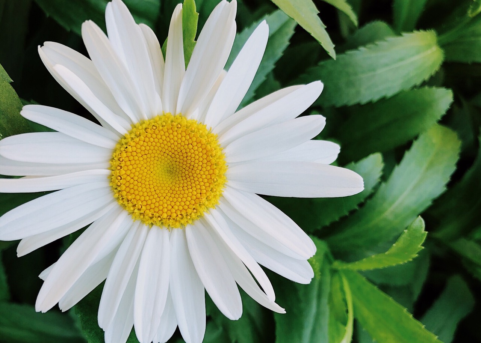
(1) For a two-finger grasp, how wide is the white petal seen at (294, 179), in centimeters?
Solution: Approximately 0.6 cm
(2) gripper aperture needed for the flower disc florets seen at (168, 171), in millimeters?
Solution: Approximately 22 mm
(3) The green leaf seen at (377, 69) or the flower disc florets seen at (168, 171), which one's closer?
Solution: The flower disc florets
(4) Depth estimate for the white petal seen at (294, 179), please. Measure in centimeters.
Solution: Approximately 10.9 cm
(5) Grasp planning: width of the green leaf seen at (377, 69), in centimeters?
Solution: Approximately 1.3 cm
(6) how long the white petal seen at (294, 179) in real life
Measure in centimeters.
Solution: Approximately 2.6 cm
